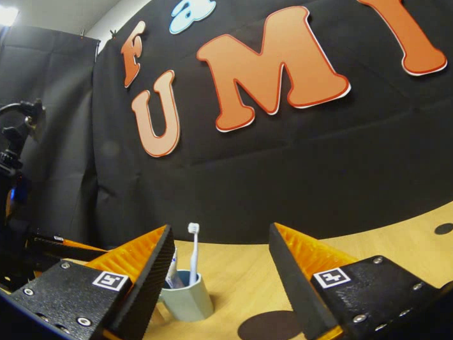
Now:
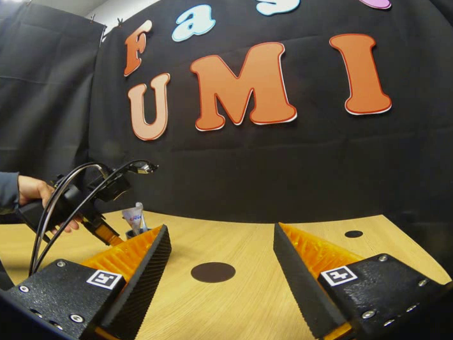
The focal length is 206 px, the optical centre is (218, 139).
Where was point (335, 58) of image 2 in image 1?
[370, 14]
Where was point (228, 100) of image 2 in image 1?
[254, 84]
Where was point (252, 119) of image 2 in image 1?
[292, 103]
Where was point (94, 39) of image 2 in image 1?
[87, 54]
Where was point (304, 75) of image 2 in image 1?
[342, 36]
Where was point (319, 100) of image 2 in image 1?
[370, 63]
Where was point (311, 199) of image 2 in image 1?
[388, 197]
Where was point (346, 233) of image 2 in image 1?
[435, 229]
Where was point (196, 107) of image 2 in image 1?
[213, 103]
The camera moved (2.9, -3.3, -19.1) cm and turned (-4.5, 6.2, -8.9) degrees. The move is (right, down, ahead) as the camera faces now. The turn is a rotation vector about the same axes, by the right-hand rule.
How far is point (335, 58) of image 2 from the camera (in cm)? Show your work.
Match in image 1: (370, 14)
Lens distortion: too large to triangulate
Estimated depth ≈ 50.3 cm
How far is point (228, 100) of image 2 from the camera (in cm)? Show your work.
Match in image 1: (254, 84)
Lens distortion: too large to triangulate
Estimated depth ≈ 67.8 cm
